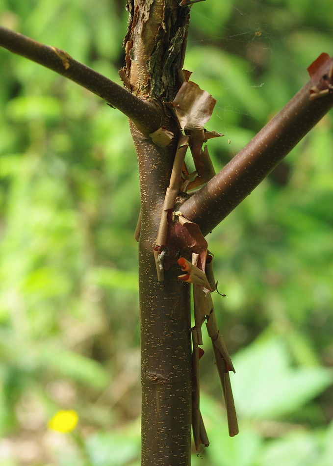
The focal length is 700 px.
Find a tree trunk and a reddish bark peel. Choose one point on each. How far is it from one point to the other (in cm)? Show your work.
Tree trunk: at (165, 295), depth ≈ 37.9 cm
Reddish bark peel: at (192, 106), depth ≈ 37.5 cm
Gap across the image ≈ 10.3 cm
Depth gap = 37.9 − 37.5 = 0.4 cm
Distance = √(gap across the image² + depth gap²) = √(10.3² + 0.4²) = 10.3 cm
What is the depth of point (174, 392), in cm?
37.9
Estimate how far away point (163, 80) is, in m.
0.378
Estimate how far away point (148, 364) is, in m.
0.385
